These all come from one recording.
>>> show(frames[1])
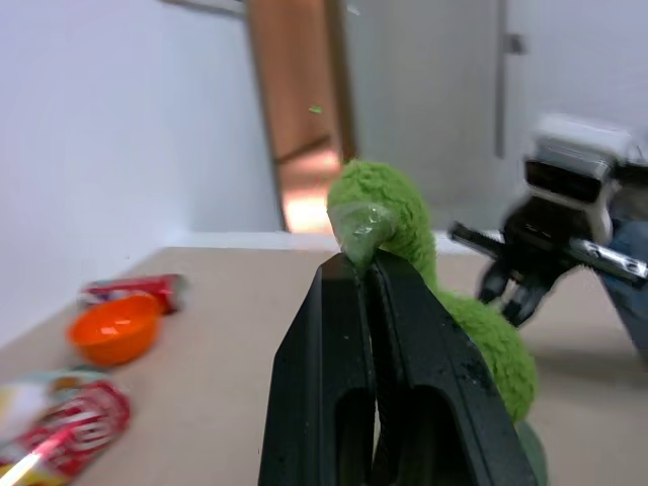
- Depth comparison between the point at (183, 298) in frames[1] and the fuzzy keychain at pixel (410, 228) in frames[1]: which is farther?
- Comparing the point at (183, 298) in frames[1] with the fuzzy keychain at pixel (410, 228) in frames[1], the object at greater depth is the point at (183, 298) in frames[1].
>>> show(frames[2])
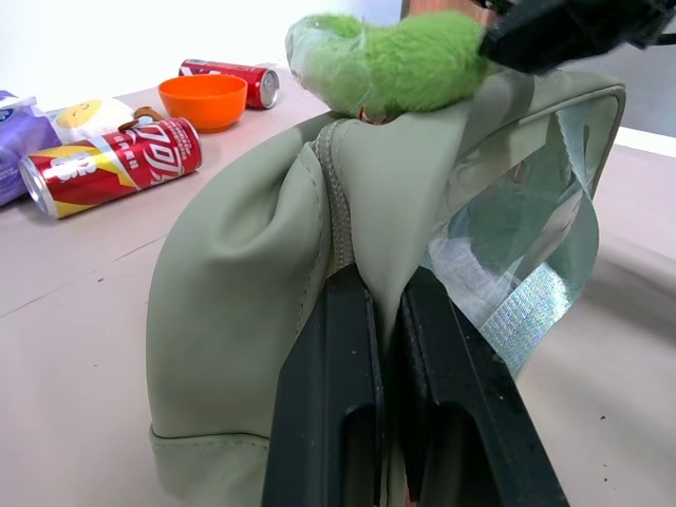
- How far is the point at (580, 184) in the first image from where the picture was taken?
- The point at (580, 184) in the first image appears at a camera distance of 22 centimetres.
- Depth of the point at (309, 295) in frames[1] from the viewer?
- The distance between the camera and the point at (309, 295) in frames[1] comes out to 8 centimetres.
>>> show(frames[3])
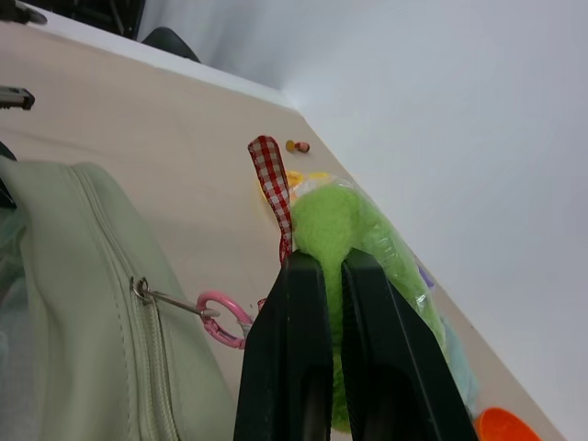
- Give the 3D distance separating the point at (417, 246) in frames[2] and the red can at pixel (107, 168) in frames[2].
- The point at (417, 246) in frames[2] and the red can at pixel (107, 168) in frames[2] are 34 centimetres apart.
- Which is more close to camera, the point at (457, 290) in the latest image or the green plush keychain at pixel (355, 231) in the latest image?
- Of the point at (457, 290) in the latest image and the green plush keychain at pixel (355, 231) in the latest image, the lower depth value goes to the green plush keychain at pixel (355, 231) in the latest image.
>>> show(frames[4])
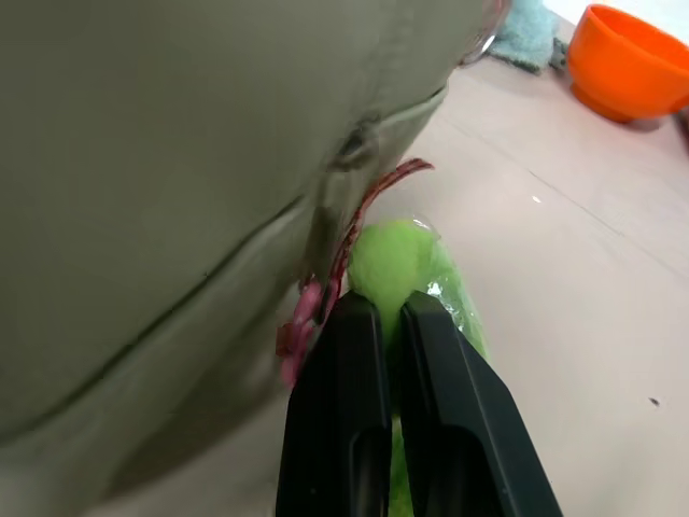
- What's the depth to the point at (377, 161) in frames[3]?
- The point at (377, 161) in frames[3] has a depth from the camera of 75 centimetres.
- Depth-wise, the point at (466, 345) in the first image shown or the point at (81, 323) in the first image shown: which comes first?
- Looking at the point at (466, 345) in the first image shown and the point at (81, 323) in the first image shown, what sits nearer the lens is the point at (466, 345) in the first image shown.
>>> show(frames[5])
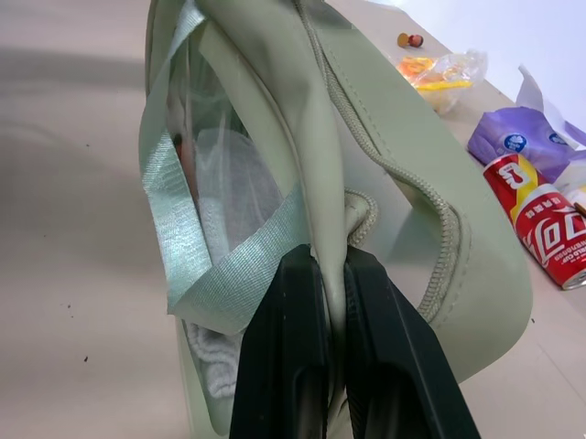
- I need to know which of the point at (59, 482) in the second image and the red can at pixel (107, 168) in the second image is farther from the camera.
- Between the point at (59, 482) in the second image and the red can at pixel (107, 168) in the second image, the one lying at greater depth is the red can at pixel (107, 168) in the second image.
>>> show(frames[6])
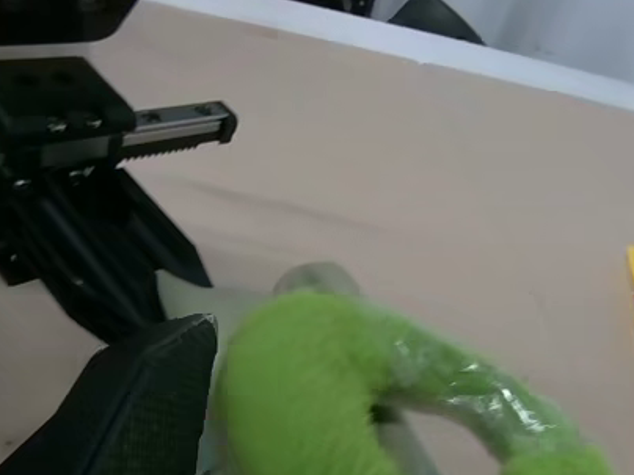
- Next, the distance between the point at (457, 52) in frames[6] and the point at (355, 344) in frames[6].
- Taking depth into account, the point at (457, 52) in frames[6] and the point at (355, 344) in frames[6] are 73 centimetres apart.
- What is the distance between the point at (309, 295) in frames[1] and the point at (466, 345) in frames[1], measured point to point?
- In the real scene, the point at (309, 295) in frames[1] and the point at (466, 345) in frames[1] are separated by 3 centimetres, point to point.
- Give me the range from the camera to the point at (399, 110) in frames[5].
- The depth of the point at (399, 110) in frames[5] is 11 centimetres.
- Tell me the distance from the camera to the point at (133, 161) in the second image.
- The estimated depth of the point at (133, 161) in the second image from the camera is 36 centimetres.
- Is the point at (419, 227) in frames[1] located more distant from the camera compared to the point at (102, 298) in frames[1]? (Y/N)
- N
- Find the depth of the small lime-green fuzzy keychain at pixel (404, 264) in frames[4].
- The small lime-green fuzzy keychain at pixel (404, 264) in frames[4] lies at roughly 9 centimetres from the camera.
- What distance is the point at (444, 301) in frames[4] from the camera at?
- The distance from the camera to the point at (444, 301) in frames[4] is 10 centimetres.
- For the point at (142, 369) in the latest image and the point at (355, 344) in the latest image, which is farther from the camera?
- Of the point at (142, 369) in the latest image and the point at (355, 344) in the latest image, the one with the larger depth is the point at (355, 344) in the latest image.
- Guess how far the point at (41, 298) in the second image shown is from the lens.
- The point at (41, 298) in the second image shown has a depth from the camera of 26 centimetres.
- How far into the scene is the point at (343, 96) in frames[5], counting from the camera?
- The distance between the lens and the point at (343, 96) in frames[5] is 10 centimetres.
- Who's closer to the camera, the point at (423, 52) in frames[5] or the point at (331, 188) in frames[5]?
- From the camera's viewpoint, the closer of the point at (423, 52) in frames[5] and the point at (331, 188) in frames[5] is the point at (331, 188) in frames[5].
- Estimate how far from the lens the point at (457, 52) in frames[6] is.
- From where the picture was taken, the point at (457, 52) in frames[6] is about 77 centimetres away.
